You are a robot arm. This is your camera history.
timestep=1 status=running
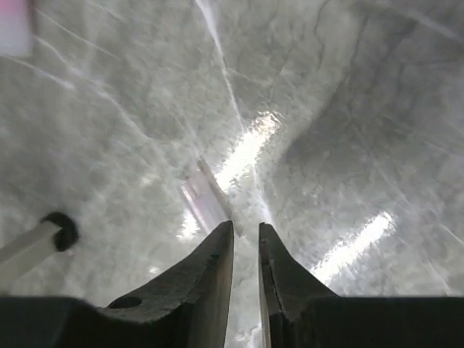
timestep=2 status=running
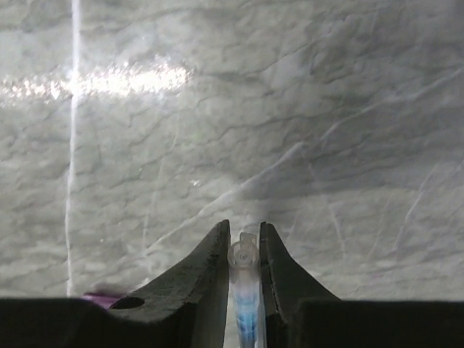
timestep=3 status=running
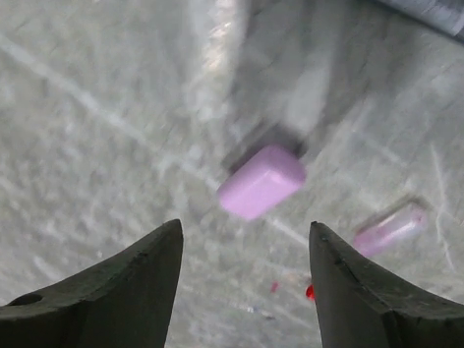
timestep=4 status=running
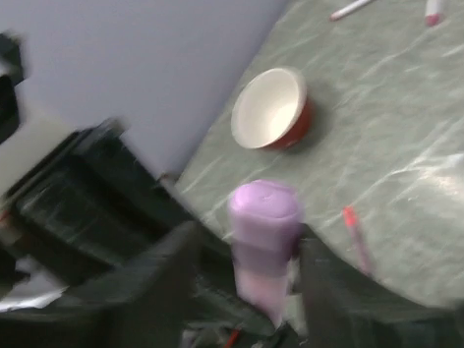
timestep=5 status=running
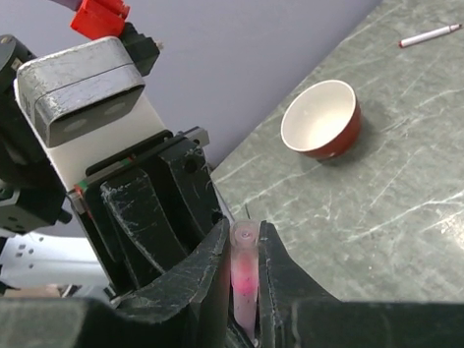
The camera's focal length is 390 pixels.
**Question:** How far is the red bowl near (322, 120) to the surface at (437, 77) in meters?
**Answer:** around 0.164 metres

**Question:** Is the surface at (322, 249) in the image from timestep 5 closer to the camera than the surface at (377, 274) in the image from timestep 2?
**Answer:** nope

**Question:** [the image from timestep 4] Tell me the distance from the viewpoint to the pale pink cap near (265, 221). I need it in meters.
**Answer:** around 0.122 metres

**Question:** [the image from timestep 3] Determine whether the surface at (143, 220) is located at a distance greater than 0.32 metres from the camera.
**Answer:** nope

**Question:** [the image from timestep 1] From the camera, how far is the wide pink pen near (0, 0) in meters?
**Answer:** around 0.180 metres

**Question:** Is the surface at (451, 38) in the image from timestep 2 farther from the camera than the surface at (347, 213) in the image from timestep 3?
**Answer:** nope

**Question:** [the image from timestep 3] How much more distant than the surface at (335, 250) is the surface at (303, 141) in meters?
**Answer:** around 0.051 metres

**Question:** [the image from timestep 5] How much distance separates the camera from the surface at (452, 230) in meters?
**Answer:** around 0.395 metres

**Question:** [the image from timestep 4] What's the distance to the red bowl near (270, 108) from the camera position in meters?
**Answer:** around 0.561 metres

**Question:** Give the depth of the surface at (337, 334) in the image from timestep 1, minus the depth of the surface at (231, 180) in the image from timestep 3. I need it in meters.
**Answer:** -0.140 metres

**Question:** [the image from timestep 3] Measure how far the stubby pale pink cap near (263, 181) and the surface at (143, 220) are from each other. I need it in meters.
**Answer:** around 0.108 metres

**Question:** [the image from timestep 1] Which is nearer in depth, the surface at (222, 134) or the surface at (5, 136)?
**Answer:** the surface at (222, 134)

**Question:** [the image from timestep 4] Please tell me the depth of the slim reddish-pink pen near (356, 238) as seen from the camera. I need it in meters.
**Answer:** around 0.439 metres

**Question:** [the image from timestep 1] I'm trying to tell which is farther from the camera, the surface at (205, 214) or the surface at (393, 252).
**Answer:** the surface at (205, 214)

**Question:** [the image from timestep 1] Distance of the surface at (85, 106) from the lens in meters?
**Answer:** around 0.199 metres

